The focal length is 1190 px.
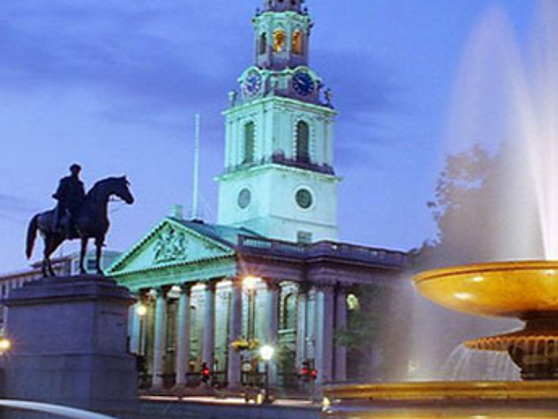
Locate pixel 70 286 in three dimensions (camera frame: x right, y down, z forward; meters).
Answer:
(-4.70, 1.74, 26.53)

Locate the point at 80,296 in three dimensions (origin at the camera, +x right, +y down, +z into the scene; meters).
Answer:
(-4.45, 1.94, 26.33)

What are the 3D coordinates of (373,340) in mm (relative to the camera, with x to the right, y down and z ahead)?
(4260, 5879, 53367)

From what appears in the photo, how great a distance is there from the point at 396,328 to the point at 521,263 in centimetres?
3799

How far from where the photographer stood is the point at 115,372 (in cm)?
2638

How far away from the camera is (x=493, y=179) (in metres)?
42.9

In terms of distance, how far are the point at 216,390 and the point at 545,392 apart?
5737 centimetres

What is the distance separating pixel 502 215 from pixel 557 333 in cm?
2914

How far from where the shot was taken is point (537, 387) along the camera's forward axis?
10.3m

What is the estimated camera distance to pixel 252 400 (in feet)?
181

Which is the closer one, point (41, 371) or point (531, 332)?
point (531, 332)

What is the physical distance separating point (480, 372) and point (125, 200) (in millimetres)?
16903

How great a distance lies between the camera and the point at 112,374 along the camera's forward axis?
2627cm

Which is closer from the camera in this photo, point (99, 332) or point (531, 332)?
point (531, 332)

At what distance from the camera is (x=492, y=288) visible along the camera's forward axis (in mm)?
13090

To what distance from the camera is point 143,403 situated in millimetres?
28408

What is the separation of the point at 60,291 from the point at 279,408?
6.91 meters

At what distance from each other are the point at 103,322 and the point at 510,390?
1709 centimetres

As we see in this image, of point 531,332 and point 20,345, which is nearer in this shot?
point 531,332

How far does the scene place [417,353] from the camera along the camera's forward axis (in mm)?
47201

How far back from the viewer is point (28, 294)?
1076 inches
